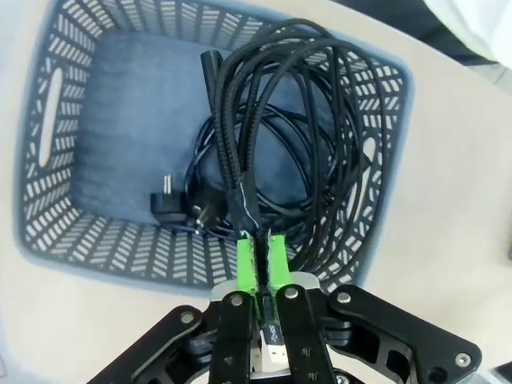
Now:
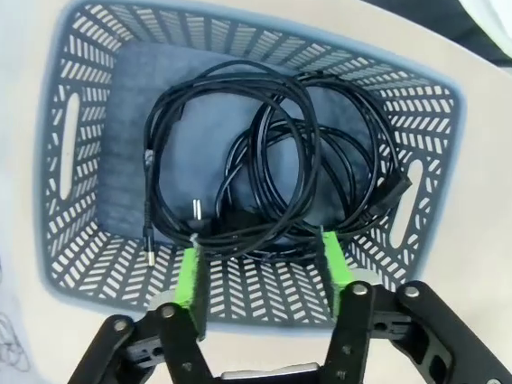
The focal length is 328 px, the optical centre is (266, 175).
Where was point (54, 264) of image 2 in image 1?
[29, 227]
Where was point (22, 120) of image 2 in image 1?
[6, 101]
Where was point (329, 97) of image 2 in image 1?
[291, 84]
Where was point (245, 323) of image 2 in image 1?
[204, 287]
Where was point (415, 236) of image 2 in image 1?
[370, 208]
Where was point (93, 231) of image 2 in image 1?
[67, 206]
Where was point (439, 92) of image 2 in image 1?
[388, 73]
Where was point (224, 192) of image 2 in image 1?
[193, 170]
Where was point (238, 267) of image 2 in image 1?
[203, 243]
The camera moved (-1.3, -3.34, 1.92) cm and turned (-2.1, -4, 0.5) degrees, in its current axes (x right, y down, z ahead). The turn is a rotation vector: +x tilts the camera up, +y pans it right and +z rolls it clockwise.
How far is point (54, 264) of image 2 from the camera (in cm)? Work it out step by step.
In image 1: (29, 227)
Lens distortion: too large to triangulate
Estimated depth ≈ 21.3 cm
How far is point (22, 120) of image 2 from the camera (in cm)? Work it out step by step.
In image 1: (6, 101)
Lens distortion: too large to triangulate
Estimated depth ≈ 27.9 cm
